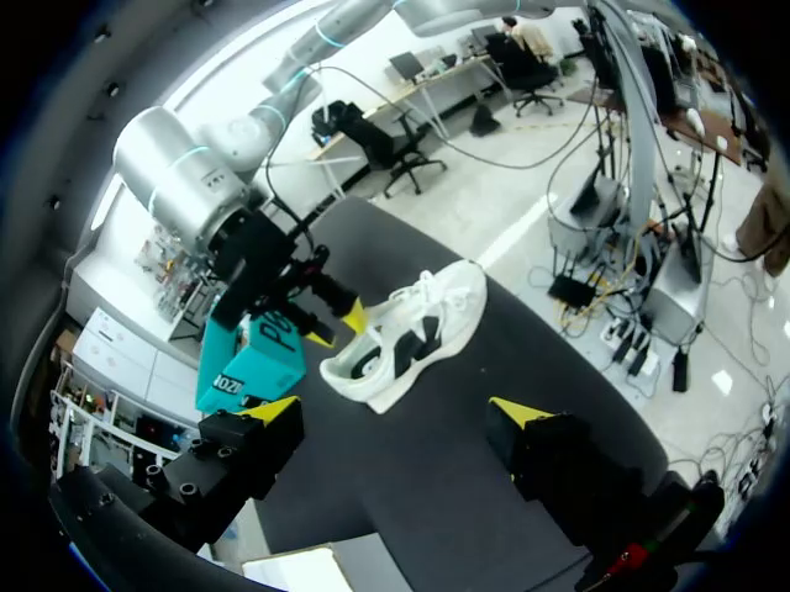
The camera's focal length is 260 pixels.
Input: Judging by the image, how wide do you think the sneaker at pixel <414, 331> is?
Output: 4.7 inches
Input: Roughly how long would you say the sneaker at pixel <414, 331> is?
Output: 11.2 inches
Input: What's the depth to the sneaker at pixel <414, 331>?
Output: 14.3 inches
